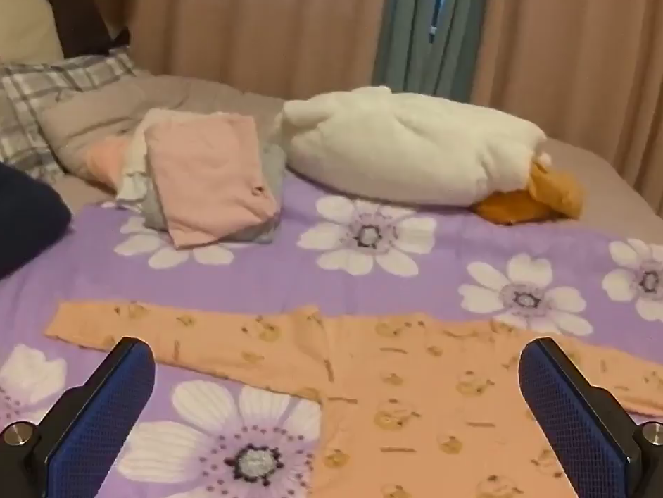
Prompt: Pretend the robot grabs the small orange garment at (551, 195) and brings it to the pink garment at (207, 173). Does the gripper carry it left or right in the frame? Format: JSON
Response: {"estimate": "left"}

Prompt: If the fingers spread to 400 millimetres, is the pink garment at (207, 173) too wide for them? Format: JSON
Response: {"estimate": false}

